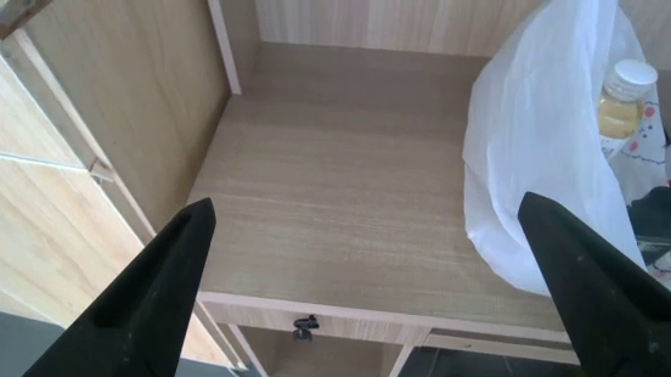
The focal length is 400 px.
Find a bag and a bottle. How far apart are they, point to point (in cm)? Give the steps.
Bag: pixel (531, 150), depth: about 37.2 cm
Bottle: pixel (632, 77), depth: about 35.4 cm
Difference in the image plane: about 10.3 cm
Depth difference = 37.2 - 35.4 = 1.8 cm
Straight-line distance = sqrt(difference in the image plane^2 + depth difference^2) = sqrt(10.3^2 + 1.8^2) = 10.5 cm
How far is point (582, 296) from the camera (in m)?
0.10
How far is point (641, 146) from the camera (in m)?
0.46
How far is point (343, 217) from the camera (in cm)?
47.0
